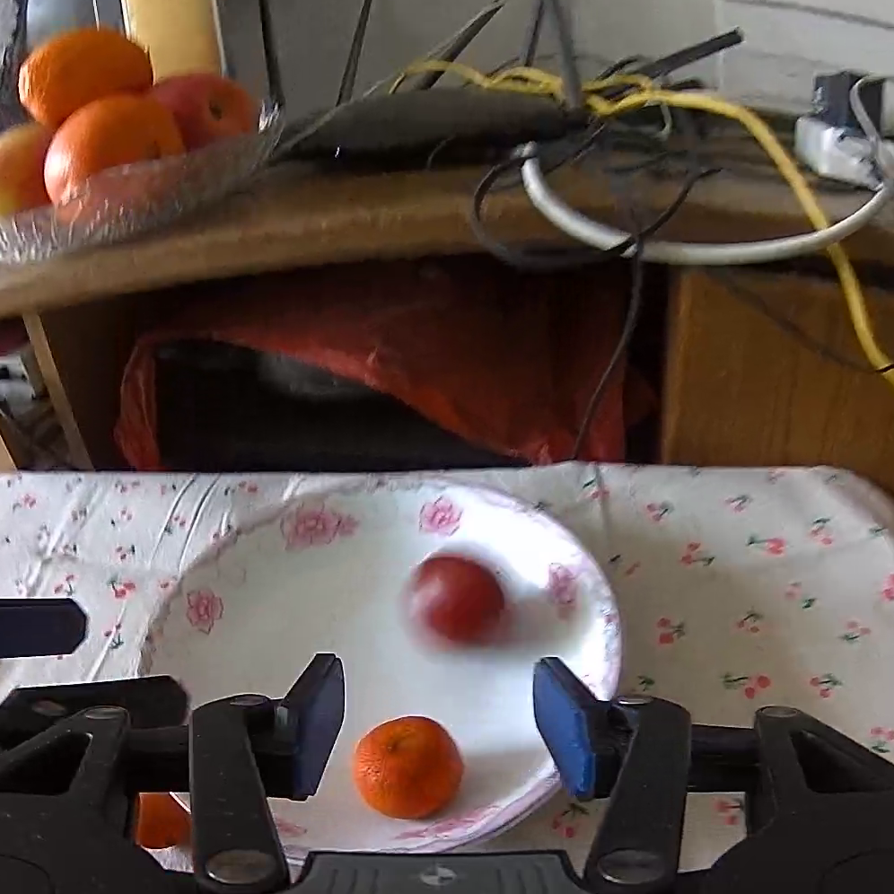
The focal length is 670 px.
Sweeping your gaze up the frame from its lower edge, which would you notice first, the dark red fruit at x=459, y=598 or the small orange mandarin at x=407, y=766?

the small orange mandarin

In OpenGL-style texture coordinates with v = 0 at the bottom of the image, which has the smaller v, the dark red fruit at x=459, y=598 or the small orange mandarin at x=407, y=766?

the small orange mandarin

